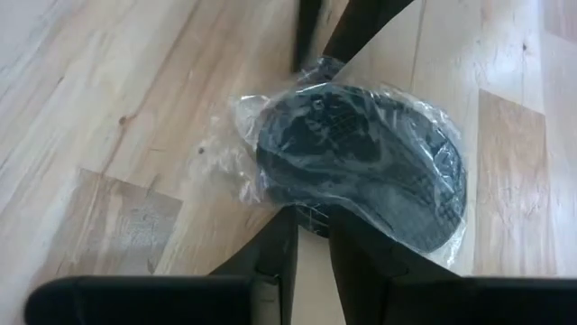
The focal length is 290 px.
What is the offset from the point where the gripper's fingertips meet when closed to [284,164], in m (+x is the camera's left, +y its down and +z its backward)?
(0.013, -0.019, -0.012)

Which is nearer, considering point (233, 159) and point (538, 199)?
point (233, 159)

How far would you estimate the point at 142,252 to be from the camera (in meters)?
0.106

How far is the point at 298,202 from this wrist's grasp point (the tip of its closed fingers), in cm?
1.2

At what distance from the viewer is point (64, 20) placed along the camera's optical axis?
5.03 inches

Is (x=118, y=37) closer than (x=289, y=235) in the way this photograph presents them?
No

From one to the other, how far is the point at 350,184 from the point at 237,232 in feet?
0.163

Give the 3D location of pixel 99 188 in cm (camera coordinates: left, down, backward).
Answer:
(7.2, 0.9, -10.9)

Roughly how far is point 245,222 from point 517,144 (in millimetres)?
157

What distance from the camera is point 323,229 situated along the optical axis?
11.8cm

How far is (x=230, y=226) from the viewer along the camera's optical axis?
4.55 inches

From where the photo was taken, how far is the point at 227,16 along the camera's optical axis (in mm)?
148

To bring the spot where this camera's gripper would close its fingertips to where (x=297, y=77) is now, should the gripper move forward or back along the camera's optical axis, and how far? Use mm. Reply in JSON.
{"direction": "forward", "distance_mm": 35}

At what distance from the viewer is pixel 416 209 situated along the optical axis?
0.122 m

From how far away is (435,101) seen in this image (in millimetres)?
160

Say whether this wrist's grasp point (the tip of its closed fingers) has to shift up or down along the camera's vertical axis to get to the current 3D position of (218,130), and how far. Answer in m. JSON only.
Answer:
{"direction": "up", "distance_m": 0.034}

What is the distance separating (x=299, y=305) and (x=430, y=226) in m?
0.064

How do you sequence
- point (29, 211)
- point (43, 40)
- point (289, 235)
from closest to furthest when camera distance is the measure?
point (289, 235), point (29, 211), point (43, 40)

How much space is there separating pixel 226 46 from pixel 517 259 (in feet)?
0.575

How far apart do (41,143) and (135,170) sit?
3.6 centimetres

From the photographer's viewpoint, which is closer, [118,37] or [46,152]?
[46,152]

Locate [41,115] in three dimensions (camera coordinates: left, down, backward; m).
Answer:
(0.098, -0.020, -0.113)

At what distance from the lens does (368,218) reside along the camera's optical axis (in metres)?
0.119

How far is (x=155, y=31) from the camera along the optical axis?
13.6cm

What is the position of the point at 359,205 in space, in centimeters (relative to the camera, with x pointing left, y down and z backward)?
(-2.8, 1.6, -12.0)

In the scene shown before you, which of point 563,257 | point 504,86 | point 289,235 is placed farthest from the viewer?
point 504,86
